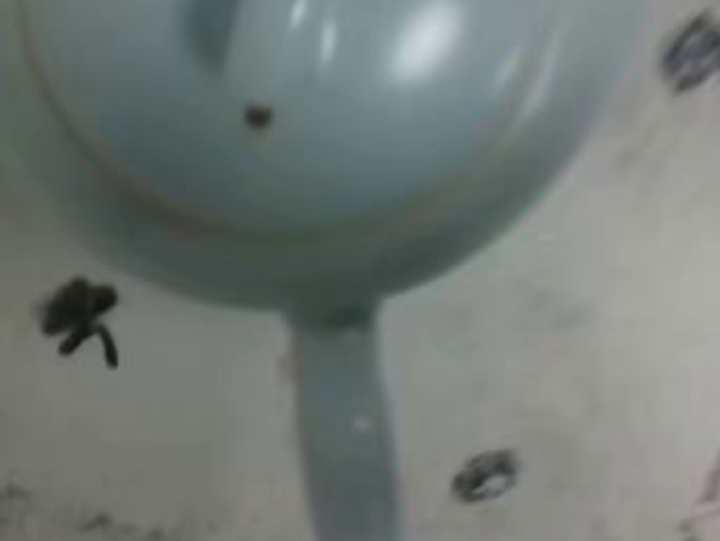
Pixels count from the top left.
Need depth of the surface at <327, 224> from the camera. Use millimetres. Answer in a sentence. Looking through the camera, the surface at <327, 224> is about 190 millimetres away.
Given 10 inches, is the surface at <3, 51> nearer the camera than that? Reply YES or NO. YES
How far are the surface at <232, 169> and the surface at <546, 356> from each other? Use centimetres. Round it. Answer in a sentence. The 3D distance between the surface at <232, 169> and the surface at <546, 356> comes to 6 centimetres.
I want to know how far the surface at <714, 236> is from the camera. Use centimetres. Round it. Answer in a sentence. The distance between the lens and the surface at <714, 236> is 20 centimetres.
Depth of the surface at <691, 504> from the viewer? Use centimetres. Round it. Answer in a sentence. The depth of the surface at <691, 504> is 21 centimetres.
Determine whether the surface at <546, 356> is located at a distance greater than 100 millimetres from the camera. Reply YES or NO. YES
